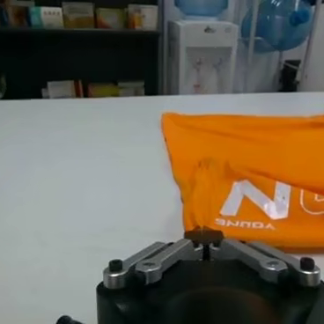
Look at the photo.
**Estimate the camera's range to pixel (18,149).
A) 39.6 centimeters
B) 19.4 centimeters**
A

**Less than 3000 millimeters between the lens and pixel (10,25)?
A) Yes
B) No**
A

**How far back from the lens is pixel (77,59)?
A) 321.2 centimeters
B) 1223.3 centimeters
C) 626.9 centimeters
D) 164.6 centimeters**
D

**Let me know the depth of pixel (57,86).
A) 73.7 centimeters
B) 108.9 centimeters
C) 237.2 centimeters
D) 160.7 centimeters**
D

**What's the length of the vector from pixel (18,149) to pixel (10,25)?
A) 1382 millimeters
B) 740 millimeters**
A

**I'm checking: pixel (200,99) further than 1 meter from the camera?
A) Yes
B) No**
B

